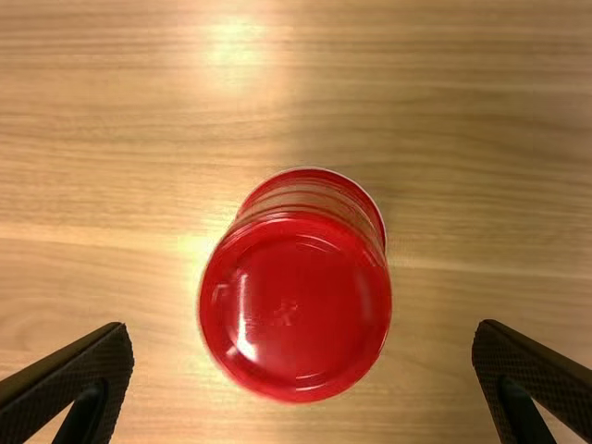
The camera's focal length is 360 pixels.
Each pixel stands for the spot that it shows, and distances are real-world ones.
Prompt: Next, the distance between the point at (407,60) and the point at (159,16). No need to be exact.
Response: 147 millimeters

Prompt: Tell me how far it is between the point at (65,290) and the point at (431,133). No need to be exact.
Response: 253 millimeters

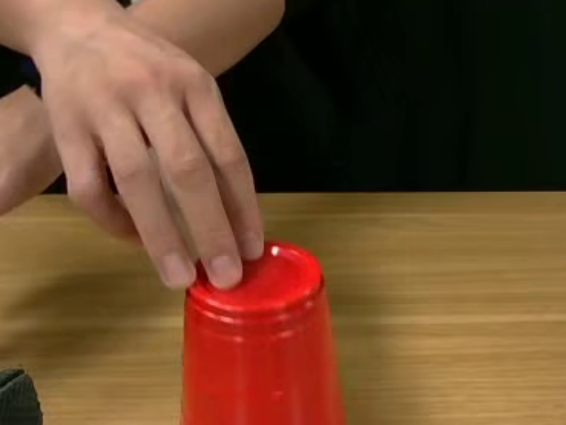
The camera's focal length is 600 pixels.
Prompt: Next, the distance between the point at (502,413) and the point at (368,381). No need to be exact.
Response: 81 millimeters

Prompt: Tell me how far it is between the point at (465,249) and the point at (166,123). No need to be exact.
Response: 341 millimeters

